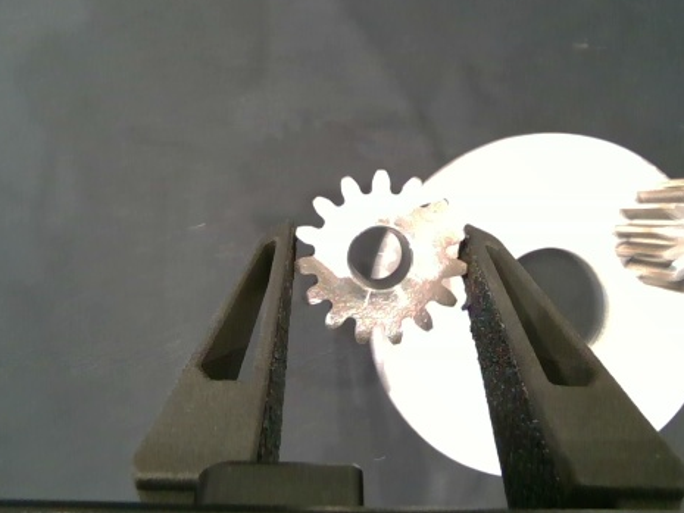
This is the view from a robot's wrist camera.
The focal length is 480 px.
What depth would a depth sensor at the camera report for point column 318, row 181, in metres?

About 0.186 m

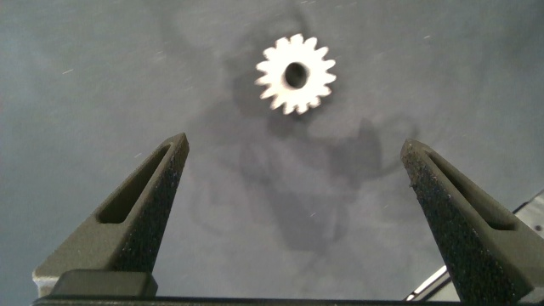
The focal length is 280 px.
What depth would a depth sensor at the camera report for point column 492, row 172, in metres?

About 0.208 m

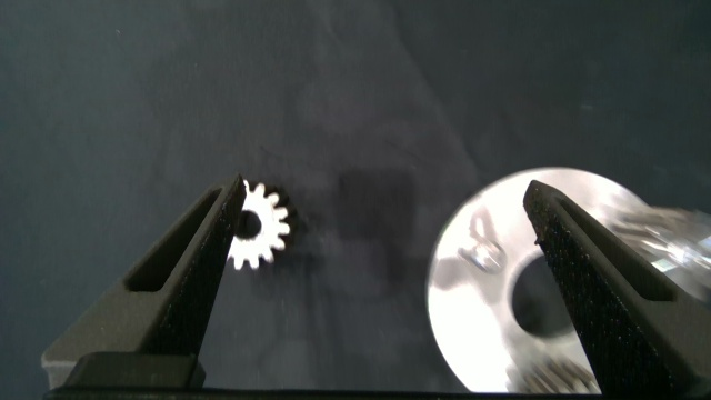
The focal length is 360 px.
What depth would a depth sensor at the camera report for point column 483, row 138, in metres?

About 0.199 m

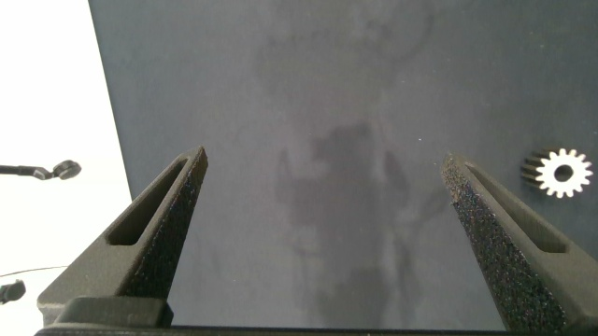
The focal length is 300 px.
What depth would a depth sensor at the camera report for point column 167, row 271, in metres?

About 0.088 m

